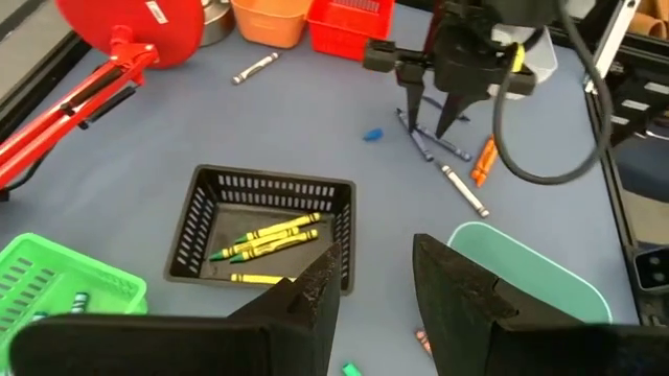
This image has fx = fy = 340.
Work out how far the point at column 44, row 256 is from the camera's viewpoint. Answer in cm. Answer: 28.3
Give me the range from the camera to the point at column 515, row 294. Answer in cm. Answer: 6.7
I need the actual distance from the point at column 177, row 44 to the point at column 44, row 256, not the on-screen one. Answer in cm. Answer: 27.1
